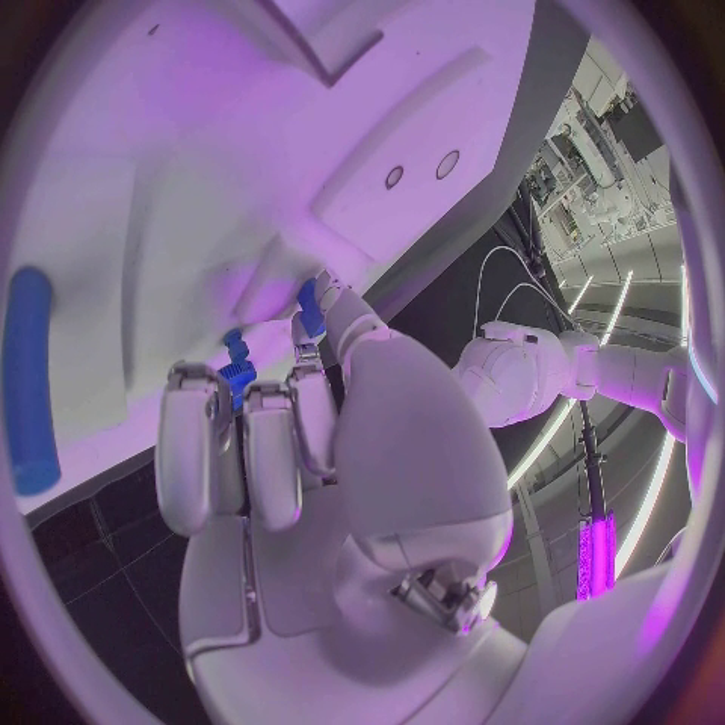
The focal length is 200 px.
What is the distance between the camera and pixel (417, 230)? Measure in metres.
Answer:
0.176 metres.
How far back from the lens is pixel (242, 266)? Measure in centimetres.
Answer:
8.6 centimetres.
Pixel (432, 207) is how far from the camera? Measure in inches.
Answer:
6.0 inches.
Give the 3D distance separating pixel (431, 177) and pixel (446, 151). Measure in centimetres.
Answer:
1.9 centimetres.
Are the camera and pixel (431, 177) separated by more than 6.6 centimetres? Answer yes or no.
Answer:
Yes.
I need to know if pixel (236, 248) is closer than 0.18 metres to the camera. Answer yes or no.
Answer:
Yes.
